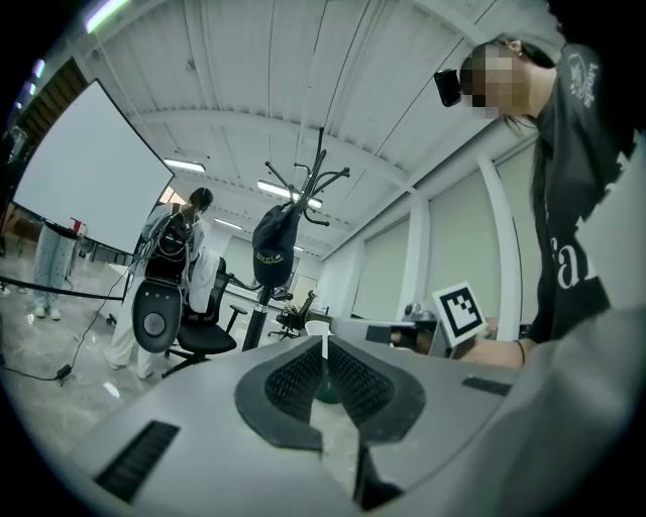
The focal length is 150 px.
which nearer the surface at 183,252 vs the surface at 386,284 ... surface at 183,252
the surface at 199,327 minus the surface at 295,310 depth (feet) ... -6.2
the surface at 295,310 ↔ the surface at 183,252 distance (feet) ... 8.3
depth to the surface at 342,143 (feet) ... 5.4
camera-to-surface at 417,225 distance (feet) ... 5.5
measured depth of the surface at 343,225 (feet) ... 11.9
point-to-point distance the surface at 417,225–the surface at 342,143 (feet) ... 4.6
